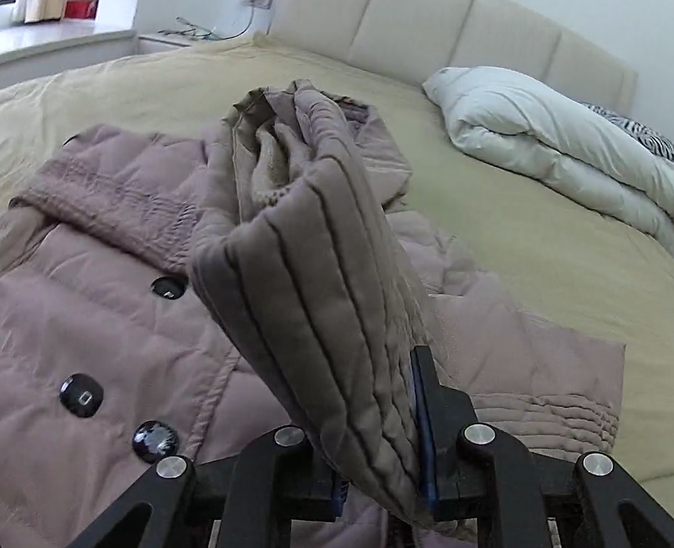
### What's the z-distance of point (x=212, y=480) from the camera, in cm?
The range from the camera to point (x=212, y=480) is 7.1 cm.

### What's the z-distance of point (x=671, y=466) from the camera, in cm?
The range from the camera to point (x=671, y=466) is 30.8 cm.

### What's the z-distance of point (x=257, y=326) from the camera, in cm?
The range from the camera to point (x=257, y=326) is 6.4 cm.

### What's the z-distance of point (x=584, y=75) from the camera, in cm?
The range from the camera to point (x=584, y=75) is 142.6 cm.

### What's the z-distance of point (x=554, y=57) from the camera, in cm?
The range from the camera to point (x=554, y=57) is 141.8 cm.

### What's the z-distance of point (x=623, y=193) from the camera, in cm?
The range from the camera to point (x=623, y=193) is 88.4 cm.

